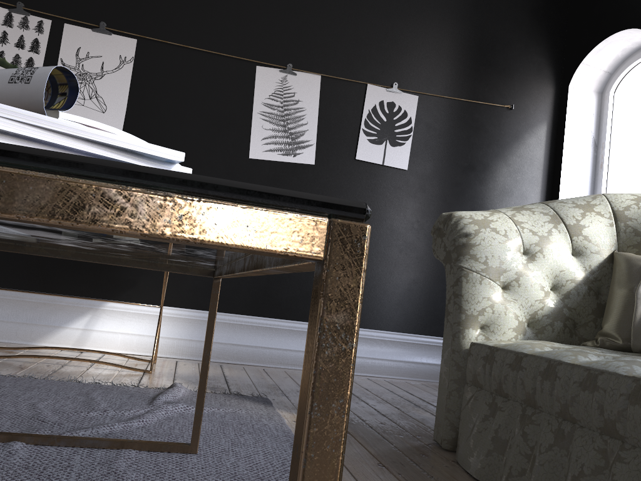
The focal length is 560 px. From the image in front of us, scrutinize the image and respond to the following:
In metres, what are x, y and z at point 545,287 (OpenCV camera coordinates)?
(0.89, 0.14, 2.19)

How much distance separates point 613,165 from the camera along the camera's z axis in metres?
4.24

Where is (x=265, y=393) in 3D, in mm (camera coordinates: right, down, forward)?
(-277, 710, 2774)

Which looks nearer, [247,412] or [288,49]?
[247,412]

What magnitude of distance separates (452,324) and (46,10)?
10.7 feet

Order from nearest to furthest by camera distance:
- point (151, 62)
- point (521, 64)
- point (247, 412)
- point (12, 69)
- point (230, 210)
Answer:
point (230, 210)
point (12, 69)
point (247, 412)
point (151, 62)
point (521, 64)

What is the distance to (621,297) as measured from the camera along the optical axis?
6.53ft

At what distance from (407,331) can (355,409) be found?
1.48 m

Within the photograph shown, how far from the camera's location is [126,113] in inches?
145

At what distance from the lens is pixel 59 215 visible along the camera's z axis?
266 mm

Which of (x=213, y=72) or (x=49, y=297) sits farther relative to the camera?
(x=213, y=72)

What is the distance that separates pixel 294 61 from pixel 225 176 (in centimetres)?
97

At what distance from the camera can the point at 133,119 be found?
3.68m

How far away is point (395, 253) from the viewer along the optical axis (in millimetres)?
4053

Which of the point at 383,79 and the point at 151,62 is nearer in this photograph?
the point at 151,62

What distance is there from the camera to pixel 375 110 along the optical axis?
4.06m

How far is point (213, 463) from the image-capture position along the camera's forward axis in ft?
5.19

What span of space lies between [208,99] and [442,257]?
2233 mm

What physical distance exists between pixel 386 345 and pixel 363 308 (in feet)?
1.03

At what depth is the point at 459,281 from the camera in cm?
215

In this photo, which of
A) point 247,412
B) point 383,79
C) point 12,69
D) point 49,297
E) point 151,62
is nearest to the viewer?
point 12,69

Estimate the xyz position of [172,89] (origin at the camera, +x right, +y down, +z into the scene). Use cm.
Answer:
(-100, -109, 375)

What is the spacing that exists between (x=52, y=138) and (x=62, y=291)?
3335 mm
